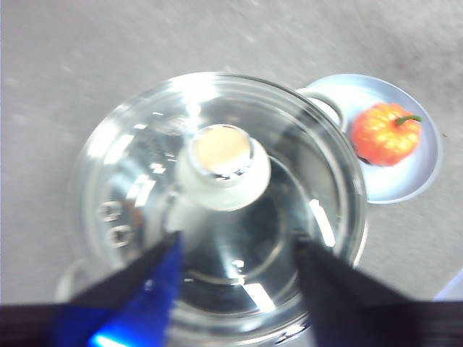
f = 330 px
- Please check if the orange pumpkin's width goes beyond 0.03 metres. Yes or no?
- yes
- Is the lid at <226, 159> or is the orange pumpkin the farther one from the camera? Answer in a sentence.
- That would be the orange pumpkin.
